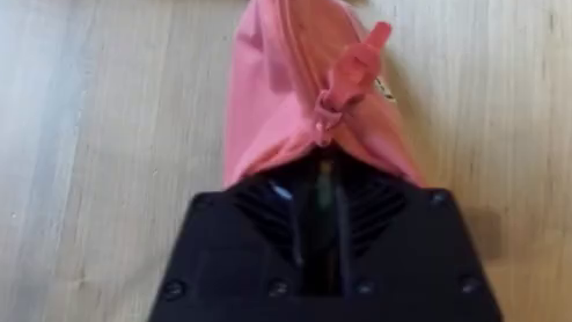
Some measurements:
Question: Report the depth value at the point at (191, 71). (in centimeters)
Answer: 26.7 centimeters

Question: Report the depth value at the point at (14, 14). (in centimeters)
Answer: 27.8 centimeters

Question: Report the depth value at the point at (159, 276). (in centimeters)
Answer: 26.2 centimeters

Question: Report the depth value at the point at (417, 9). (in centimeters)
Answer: 25.7 centimeters

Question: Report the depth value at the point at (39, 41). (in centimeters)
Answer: 27.5 centimeters

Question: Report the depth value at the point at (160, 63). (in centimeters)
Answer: 26.8 centimeters

